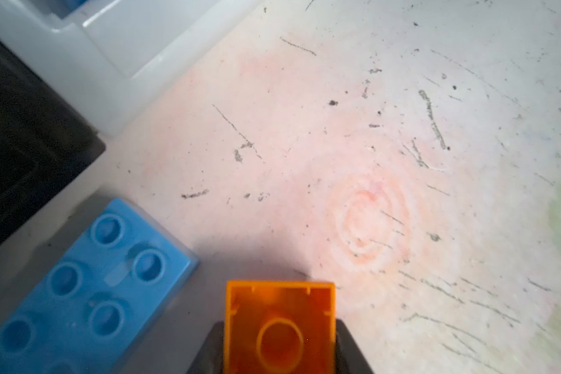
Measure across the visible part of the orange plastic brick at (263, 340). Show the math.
Real size ≈ 3.0 cm
Edge pixels: (224, 340), (335, 340)
Size in pixels = 335 - 224 = 111 px
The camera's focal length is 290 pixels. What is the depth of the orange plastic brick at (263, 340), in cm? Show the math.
Distance = focal length · real size / size in pixels = 290 · 3.0 / 111 = 7.8 cm
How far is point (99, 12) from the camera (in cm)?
7.4
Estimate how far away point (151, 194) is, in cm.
10.8
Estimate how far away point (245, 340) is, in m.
0.08
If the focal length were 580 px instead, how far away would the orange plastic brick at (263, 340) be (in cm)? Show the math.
Distance = focal length · real size / size in pixels = 580 · 3.0 / 111 = 15.7 cm
